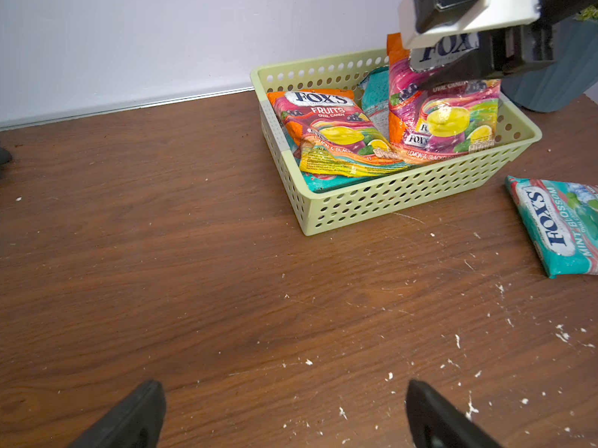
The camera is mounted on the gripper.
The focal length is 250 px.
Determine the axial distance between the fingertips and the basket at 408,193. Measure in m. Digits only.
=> 0.232
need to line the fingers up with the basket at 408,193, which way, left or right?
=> right
